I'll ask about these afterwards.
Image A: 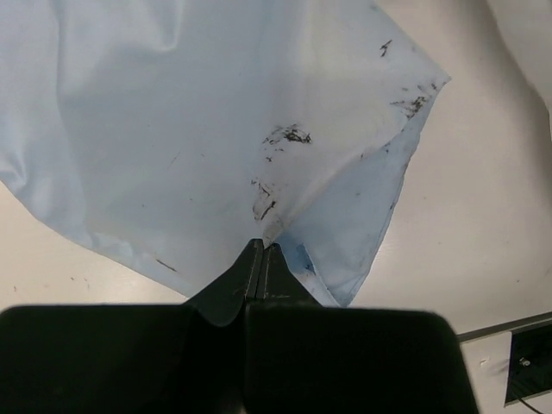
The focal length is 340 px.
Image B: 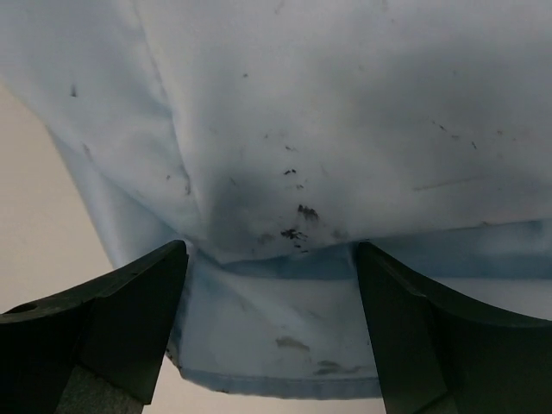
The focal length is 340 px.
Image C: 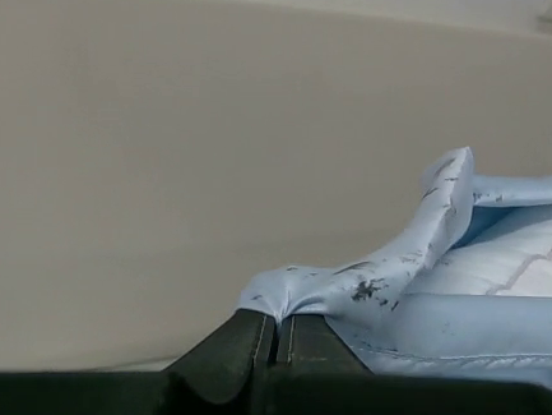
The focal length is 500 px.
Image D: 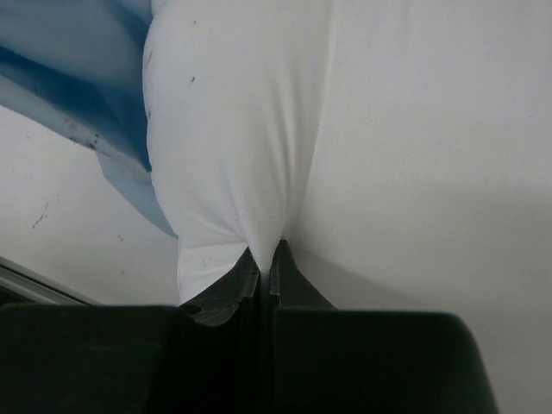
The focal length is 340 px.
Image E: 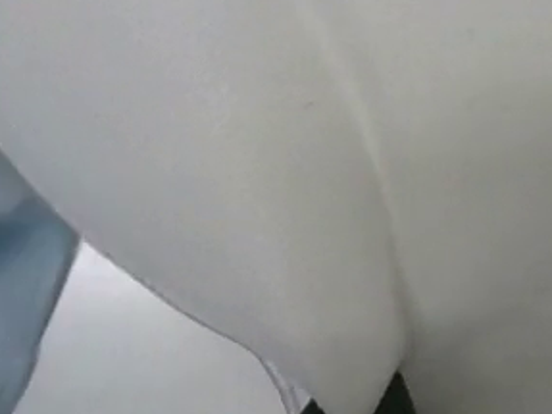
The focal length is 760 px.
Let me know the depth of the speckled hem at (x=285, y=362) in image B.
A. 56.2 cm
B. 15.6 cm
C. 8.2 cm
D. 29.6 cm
B
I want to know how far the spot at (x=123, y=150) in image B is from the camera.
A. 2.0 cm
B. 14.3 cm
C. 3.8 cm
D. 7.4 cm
B
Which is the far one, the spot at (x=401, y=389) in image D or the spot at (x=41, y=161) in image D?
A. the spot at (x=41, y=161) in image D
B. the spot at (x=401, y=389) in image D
A
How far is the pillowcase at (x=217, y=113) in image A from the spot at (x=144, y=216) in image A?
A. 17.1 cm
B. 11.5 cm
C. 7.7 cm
B
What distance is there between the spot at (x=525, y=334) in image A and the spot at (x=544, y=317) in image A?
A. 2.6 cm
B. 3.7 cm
B
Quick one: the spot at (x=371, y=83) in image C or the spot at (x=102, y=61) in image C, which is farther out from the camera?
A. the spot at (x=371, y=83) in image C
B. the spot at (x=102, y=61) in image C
A
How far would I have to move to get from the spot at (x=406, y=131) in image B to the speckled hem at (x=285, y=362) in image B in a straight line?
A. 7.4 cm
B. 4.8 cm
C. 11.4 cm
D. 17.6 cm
C
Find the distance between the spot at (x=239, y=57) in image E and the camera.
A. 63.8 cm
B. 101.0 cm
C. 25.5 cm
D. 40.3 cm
C
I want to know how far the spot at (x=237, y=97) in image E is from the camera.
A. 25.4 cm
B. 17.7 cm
A
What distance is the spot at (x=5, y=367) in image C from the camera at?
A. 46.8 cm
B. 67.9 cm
B
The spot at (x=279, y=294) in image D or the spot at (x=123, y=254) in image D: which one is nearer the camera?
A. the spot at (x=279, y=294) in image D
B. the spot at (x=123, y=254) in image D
A
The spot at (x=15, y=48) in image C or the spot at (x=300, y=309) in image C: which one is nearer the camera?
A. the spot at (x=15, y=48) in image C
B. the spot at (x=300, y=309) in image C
B
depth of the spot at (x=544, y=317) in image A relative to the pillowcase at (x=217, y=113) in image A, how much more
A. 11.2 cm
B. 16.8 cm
B
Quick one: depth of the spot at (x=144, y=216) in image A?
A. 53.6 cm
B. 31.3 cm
B
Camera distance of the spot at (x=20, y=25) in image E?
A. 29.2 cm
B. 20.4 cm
A
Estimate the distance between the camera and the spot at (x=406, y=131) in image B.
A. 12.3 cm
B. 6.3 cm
A
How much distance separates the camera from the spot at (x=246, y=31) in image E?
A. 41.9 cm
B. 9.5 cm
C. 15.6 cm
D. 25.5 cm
D
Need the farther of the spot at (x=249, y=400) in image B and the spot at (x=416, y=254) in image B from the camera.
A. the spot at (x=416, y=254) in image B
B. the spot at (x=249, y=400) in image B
B
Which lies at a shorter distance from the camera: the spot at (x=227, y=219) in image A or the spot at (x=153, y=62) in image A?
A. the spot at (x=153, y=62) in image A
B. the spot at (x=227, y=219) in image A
A
